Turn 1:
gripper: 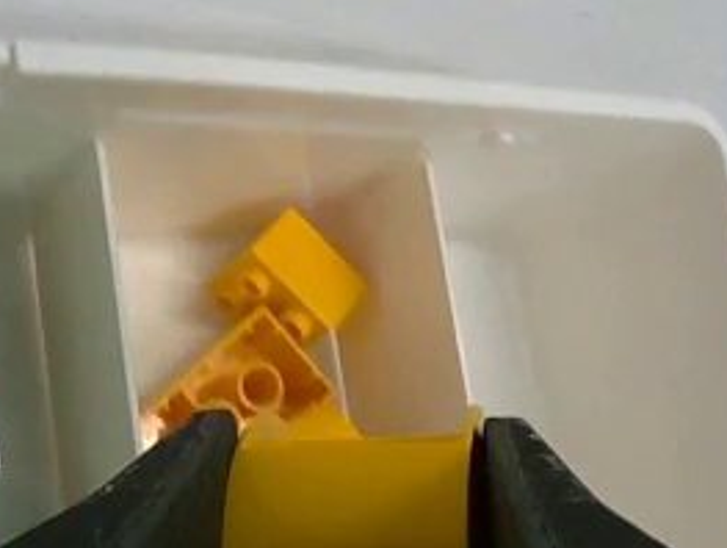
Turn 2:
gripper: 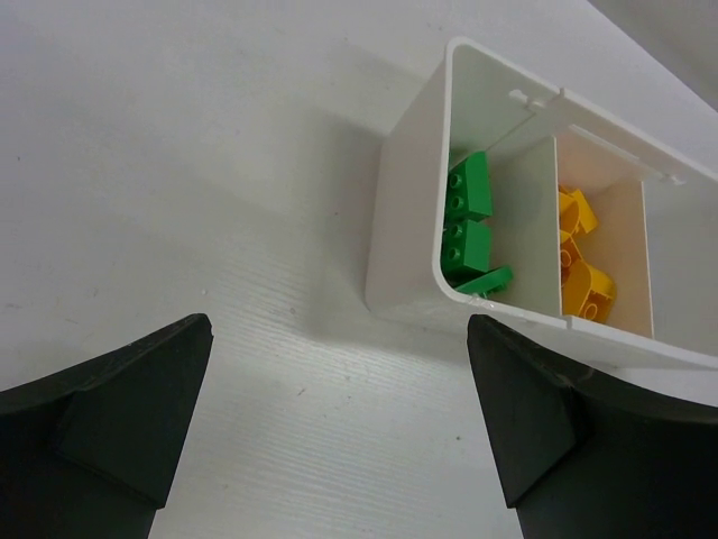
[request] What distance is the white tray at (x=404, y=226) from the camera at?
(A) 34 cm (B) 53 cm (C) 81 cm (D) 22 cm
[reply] D
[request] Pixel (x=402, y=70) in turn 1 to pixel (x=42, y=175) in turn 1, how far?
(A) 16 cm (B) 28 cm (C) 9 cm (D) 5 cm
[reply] A
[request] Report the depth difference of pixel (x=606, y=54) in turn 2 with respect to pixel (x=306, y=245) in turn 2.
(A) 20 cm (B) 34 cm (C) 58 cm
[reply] A
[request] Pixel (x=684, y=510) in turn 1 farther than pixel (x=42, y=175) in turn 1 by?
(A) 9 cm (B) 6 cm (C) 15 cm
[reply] B
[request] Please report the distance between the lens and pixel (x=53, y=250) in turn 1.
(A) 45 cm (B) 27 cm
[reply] B
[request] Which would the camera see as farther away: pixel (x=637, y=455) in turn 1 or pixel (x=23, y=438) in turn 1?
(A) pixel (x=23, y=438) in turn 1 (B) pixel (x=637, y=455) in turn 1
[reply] B
